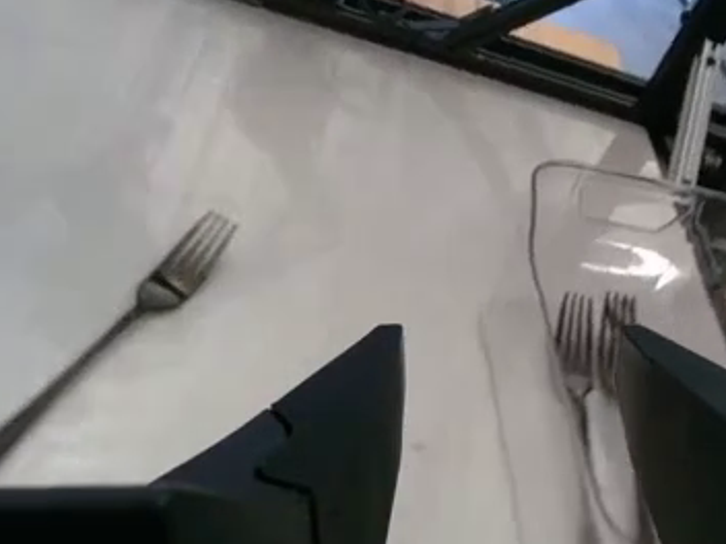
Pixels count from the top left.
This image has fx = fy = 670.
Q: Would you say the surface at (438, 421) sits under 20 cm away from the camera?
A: Nope.
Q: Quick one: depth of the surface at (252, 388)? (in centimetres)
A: 37.9 cm.
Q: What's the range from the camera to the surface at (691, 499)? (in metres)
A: 0.077 m.
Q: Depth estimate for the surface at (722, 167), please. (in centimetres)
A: 62.5 cm.
